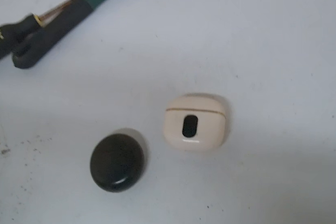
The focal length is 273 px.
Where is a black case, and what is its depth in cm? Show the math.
Position in the image: (118, 161)
Opposite edges: (94, 148), (141, 176)
Apparent span = sqrt((141 - 94)^2 + (176 - 148)^2) = 55 px
Real span: about 4.9 cm
Depth = focal length * real span / apparent span = 273 * 4.9 / 55 = 24.3 cm
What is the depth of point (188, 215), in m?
0.226
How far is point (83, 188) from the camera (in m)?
0.255
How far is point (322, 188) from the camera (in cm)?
21.0
